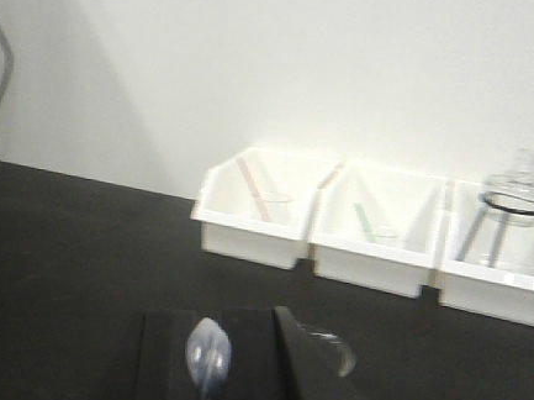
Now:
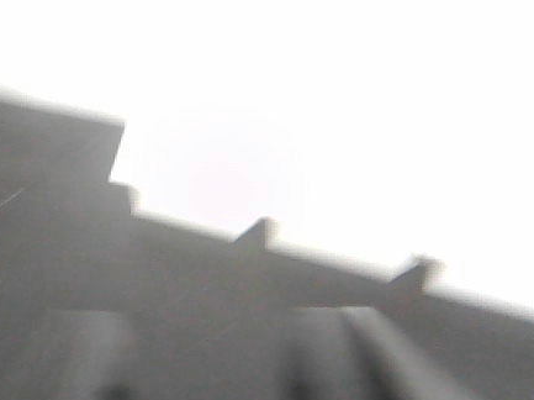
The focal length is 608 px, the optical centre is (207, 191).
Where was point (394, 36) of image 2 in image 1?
[392, 126]
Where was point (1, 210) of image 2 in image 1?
[94, 241]
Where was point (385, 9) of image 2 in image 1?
[386, 106]
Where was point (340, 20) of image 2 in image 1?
[352, 113]
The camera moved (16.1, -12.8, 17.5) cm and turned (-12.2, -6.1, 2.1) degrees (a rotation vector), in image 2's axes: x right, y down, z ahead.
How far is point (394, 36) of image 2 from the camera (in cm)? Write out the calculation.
Same point in image 1: (392, 126)
Lens distortion: small
With the camera's turn undone = (392, 126) rotated by (12.2, 6.1, -2.1) degrees = (472, -25)
Shift in x = 472 - 394 = 78 px
Pixels from centre = 472 - 207 = 265 px
Depth = (focal length * move right - pixels from centre * move ahead) / shift = (608 * 16.1 - 265 * 17.5) / 78 = (9788.8 - 4637.5) / 78 = 5151.3 / 78 = 66.0 cm
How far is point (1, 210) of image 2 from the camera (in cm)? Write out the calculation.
Same point in image 1: (94, 241)
Lens distortion: small
With the camera's turn undone = (94, 241) rotated by (12.2, 6.1, -2.1) degrees = (159, 114)
Shift in x = 159 - 1 = 158 px
Pixels from centre = 159 - 207 = -48 px
Depth = (focal length * move right - pixels from centre * move ahead) / shift = (608 * 16.1 - (-48) * 17.5) / 158 = (9788.8 - (-840)) / 158 = 10628.8 / 158 = 67.3 cm
